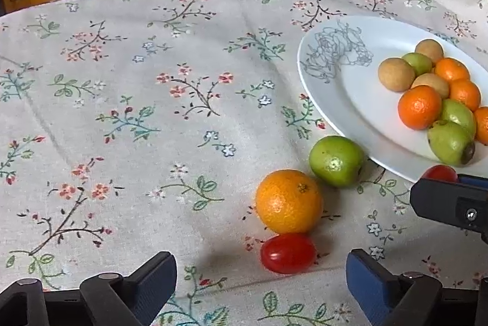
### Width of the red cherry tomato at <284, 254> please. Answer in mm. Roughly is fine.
It's about 19 mm across.

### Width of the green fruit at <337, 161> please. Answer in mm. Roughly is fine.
It's about 31 mm across.

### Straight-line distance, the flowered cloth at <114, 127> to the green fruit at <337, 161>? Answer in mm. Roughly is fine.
Estimated: 140 mm.

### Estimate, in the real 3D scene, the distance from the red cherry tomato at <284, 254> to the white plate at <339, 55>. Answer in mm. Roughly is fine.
184 mm

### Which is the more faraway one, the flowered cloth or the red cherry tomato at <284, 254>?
Probably the flowered cloth.

